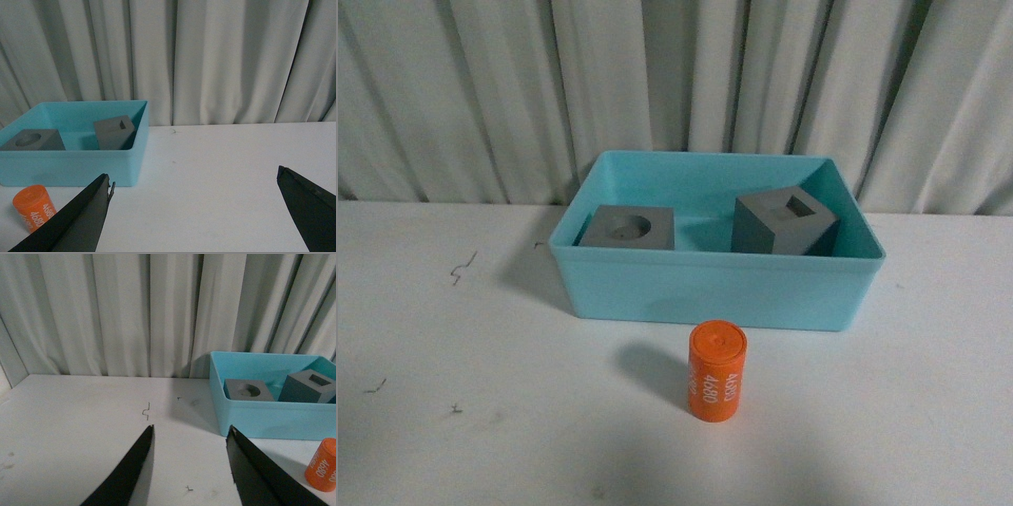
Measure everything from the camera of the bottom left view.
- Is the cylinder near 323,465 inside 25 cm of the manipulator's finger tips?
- No
